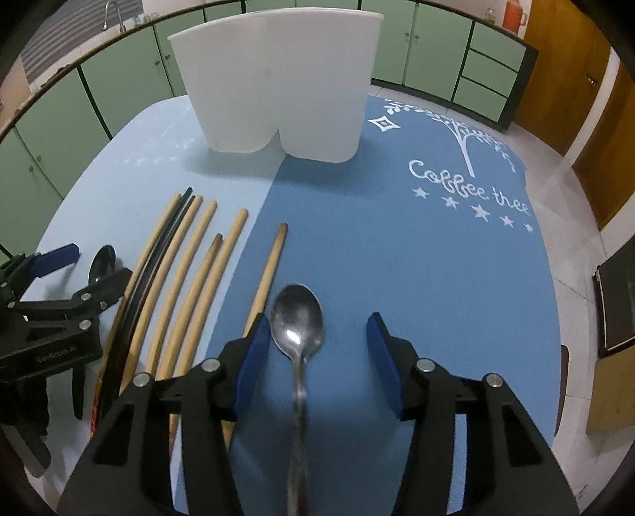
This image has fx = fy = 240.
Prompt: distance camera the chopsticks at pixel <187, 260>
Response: 14.2 cm

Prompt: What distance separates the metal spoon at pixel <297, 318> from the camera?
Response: 12.1 cm

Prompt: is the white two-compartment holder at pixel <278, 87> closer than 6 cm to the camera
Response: nope

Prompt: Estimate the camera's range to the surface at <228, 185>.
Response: 17.6 cm

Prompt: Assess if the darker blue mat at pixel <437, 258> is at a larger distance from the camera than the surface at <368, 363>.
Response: yep

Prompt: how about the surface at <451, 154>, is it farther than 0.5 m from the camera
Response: nope

